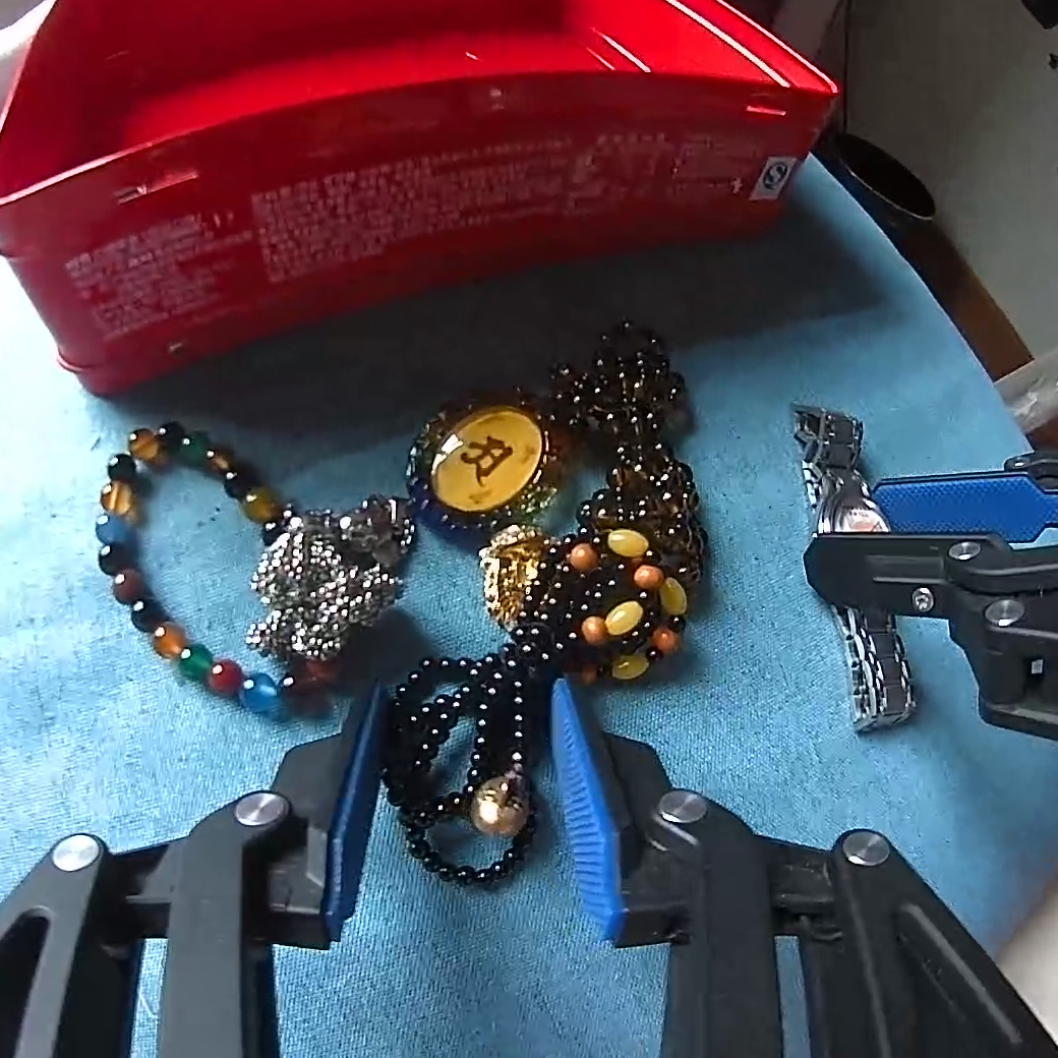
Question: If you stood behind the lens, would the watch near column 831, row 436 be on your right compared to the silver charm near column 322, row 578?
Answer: yes

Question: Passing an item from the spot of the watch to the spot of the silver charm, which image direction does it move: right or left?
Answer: left

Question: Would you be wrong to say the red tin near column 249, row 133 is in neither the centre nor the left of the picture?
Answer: yes

